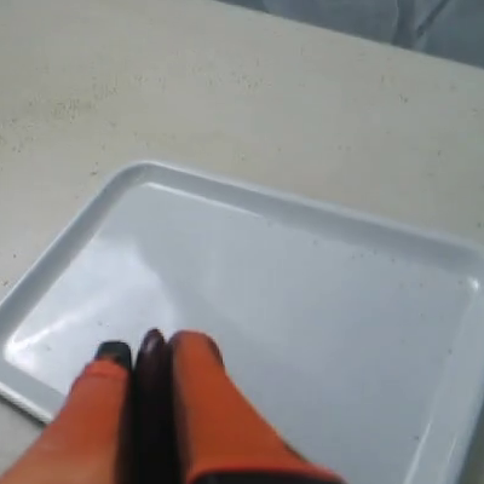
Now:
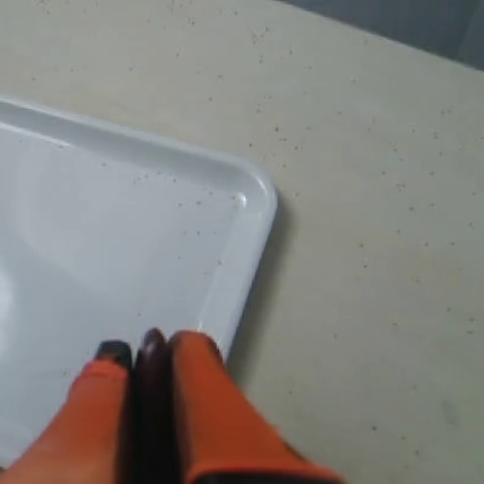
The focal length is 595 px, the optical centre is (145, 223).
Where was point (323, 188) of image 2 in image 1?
out of view
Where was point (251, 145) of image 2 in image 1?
[479, 226]
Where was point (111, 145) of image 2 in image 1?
[323, 223]
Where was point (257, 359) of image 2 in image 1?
out of view
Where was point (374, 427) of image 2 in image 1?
out of view
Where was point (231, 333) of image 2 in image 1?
[467, 430]
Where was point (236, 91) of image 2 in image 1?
[458, 168]
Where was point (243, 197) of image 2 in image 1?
[475, 282]
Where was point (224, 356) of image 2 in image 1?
[460, 455]
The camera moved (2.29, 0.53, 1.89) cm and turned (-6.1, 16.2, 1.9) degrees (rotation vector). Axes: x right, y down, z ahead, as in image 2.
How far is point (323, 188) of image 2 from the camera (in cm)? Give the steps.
Same point in image 1: out of view, so can't triangulate
Estimated depth ≈ 33.8 cm
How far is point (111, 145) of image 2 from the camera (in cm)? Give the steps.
Same point in image 1: (323, 223)
Lens distortion: small
With the camera's turn undone = (323, 223) rotated by (6.1, -16.2, -1.9) degrees = (149, 157)
Shift in x = 149 - 111 = 38 px
Pixels from centre = 149 - 145 = 4 px
Depth = (focal length × move right - pixels from centre × move ahead) / shift = (595 × 2.29 - 4 × 1.89) / 38 = (1362.55 - 7.56) / 38 = 1354.99 / 38 = 35.7 cm
